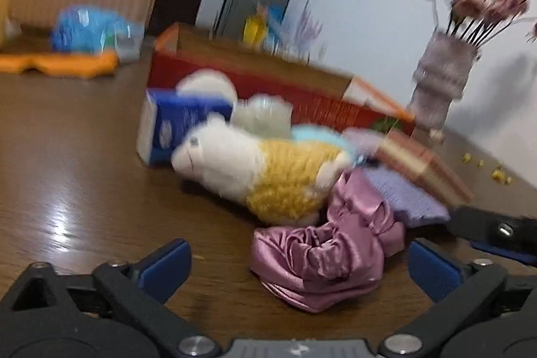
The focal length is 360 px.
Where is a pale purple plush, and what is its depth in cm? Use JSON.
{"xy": [414, 207], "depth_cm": 27.9}
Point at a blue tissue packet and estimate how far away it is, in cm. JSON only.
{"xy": [169, 115], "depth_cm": 25.4}
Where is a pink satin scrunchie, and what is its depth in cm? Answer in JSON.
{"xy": [314, 268], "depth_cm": 16.9}
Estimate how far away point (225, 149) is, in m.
0.237
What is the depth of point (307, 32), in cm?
240.5
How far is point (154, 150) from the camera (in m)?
0.256
